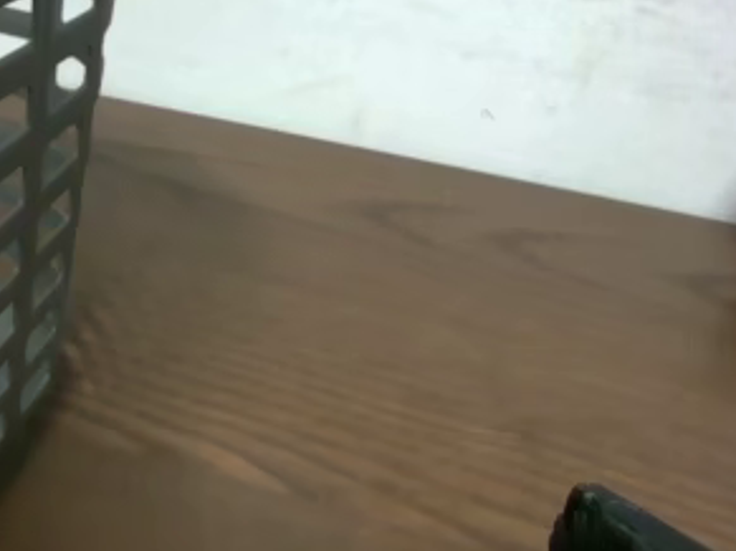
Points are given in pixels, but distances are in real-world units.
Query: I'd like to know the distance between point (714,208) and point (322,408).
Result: 0.377 m
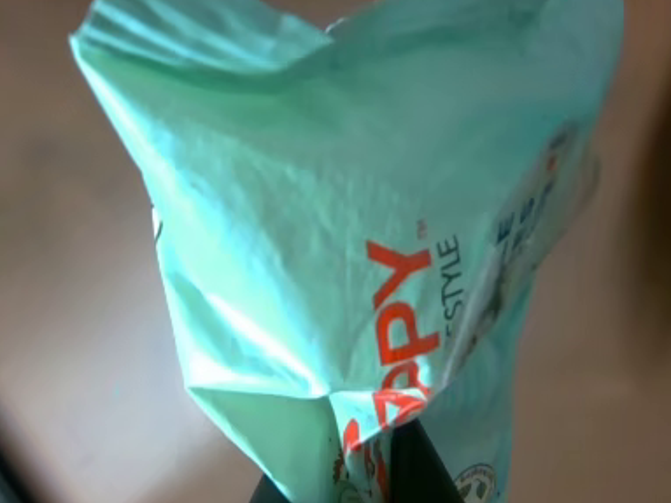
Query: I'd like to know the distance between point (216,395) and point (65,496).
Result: 0.325 m
